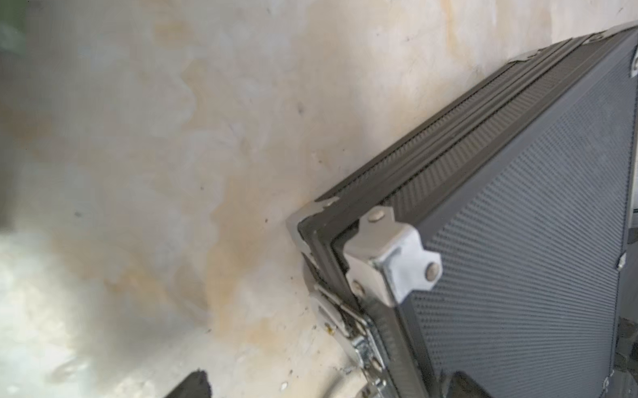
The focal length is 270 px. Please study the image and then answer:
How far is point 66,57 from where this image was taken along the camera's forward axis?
75mm

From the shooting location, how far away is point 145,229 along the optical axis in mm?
89

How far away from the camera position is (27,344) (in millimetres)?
77

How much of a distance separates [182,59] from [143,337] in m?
0.090

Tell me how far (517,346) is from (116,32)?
0.200 m

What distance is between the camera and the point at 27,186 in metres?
0.073

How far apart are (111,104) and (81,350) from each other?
74 mm

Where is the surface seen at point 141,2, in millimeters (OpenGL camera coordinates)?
(-52, 53, -82)

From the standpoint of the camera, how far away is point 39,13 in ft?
0.234

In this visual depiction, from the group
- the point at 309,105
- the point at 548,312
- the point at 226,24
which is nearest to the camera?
the point at 226,24

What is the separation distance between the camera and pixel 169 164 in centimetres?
9.1

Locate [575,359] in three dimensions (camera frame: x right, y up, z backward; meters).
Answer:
(0.183, -0.108, -0.189)

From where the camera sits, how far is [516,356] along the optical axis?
133 millimetres

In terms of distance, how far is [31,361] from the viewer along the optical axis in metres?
0.078

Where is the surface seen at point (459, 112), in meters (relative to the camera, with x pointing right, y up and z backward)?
(0.071, 0.040, -0.141)

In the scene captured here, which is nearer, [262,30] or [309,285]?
[262,30]

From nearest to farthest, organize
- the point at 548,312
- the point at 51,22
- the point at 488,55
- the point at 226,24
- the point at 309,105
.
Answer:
the point at 51,22 < the point at 226,24 < the point at 309,105 < the point at 548,312 < the point at 488,55

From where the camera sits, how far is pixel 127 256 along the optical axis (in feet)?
0.287

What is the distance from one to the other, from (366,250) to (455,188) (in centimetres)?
3.7

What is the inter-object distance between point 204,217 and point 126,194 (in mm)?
25

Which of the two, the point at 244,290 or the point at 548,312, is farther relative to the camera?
the point at 548,312

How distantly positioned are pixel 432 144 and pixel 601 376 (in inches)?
11.86

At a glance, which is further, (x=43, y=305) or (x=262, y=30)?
(x=262, y=30)
